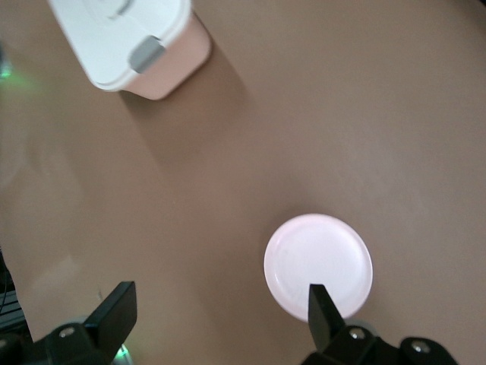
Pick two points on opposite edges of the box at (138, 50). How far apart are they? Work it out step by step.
Physical span ~ 26.3 cm
Endpoints: (73, 50), (211, 50)
Apparent span = 211 - 73 = 138 px
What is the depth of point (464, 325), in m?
0.442
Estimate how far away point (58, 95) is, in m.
0.779
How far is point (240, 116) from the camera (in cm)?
59.6
